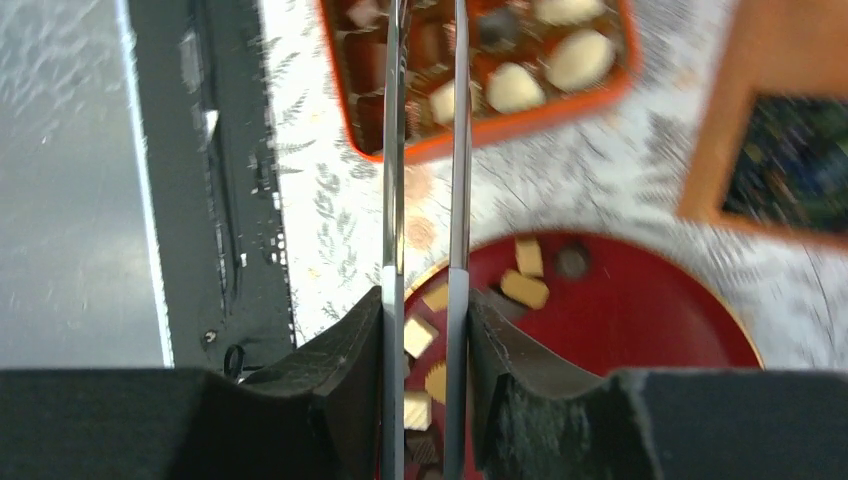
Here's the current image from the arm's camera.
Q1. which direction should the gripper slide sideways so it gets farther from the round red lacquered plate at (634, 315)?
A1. left

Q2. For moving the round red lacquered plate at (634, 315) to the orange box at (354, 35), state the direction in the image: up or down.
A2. up

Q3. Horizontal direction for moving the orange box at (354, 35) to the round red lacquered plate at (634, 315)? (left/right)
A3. right

